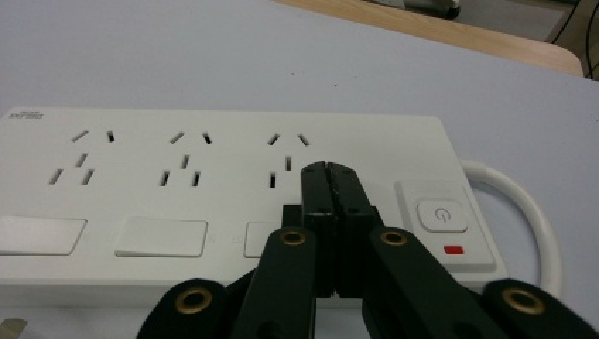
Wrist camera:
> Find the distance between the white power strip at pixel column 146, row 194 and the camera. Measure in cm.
11.9 cm, roughly.
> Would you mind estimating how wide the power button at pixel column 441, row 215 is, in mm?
17 mm, roughly.
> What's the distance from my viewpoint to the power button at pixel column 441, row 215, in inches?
Estimated at 4.5 in.
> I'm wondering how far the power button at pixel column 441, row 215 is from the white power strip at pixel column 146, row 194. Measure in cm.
Roughly 11.3 cm in a straight line.
